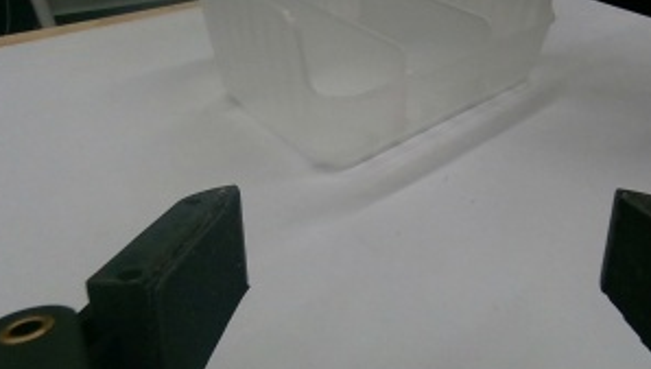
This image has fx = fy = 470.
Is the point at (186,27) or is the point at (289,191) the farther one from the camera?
point at (186,27)
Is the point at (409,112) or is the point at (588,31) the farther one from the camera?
point at (588,31)
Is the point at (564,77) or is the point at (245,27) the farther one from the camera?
point at (564,77)
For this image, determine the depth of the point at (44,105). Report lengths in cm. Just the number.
32.8
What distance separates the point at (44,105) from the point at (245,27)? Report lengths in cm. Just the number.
15.9
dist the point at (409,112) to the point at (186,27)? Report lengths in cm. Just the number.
24.8
